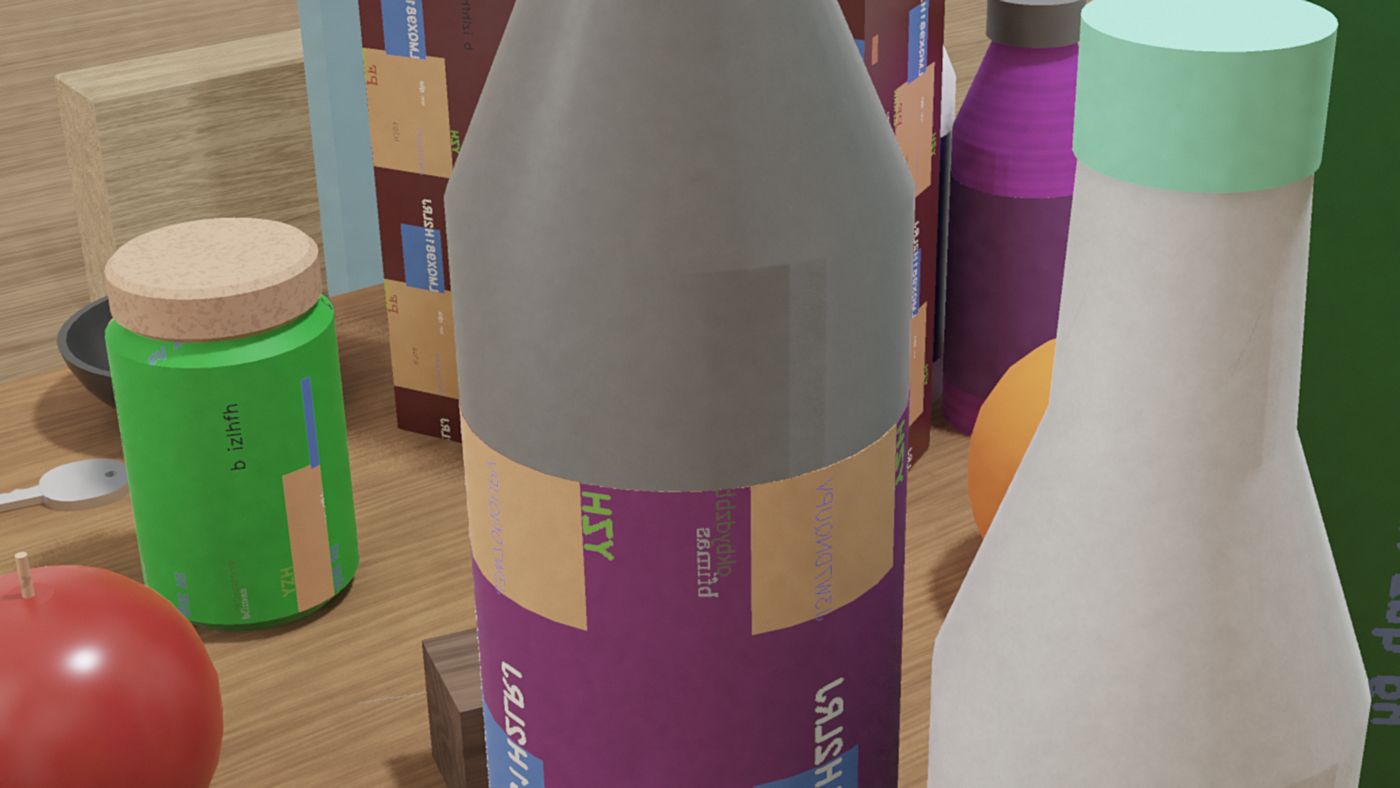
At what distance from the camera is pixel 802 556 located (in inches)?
12.41

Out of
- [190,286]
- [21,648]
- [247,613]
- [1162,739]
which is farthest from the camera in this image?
[247,613]

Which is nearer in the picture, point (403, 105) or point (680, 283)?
point (680, 283)

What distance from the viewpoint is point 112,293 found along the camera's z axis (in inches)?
20.38

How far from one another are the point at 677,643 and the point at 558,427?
1.59 inches

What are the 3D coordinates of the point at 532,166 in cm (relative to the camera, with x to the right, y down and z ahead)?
(-2.5, -3.4, 29.6)

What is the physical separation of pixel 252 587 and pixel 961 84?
2919 mm

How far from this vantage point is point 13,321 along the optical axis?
8.223 feet

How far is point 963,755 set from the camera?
10.68 inches

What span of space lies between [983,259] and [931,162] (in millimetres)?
43

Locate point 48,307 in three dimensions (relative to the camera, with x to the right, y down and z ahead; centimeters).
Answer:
(-83.1, -11.0, 254.5)

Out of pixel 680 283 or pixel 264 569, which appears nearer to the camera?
pixel 680 283

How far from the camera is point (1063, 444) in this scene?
259mm

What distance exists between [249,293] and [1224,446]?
319 mm

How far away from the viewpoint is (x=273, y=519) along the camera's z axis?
1.752 feet

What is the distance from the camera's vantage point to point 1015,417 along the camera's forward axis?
1.720 ft

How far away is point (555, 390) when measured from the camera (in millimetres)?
303
